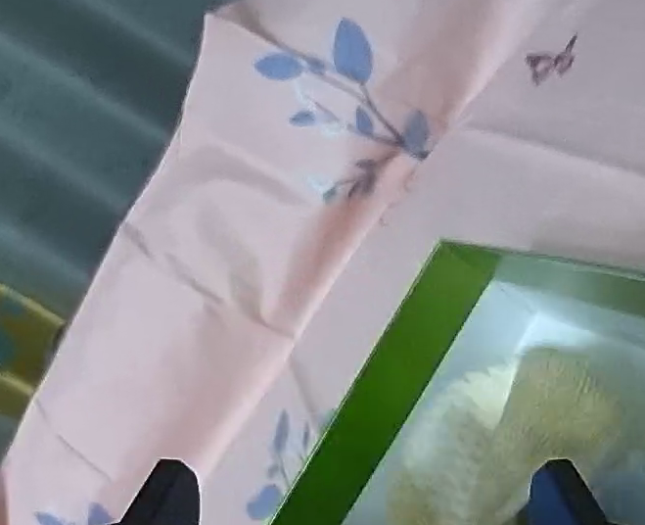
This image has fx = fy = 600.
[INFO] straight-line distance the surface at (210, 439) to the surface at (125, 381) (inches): 4.3
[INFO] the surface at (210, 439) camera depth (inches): 24.1
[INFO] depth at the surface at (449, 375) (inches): 11.1
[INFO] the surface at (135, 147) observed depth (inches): 38.8
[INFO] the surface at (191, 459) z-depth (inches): 24.2
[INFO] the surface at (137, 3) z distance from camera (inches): 36.5
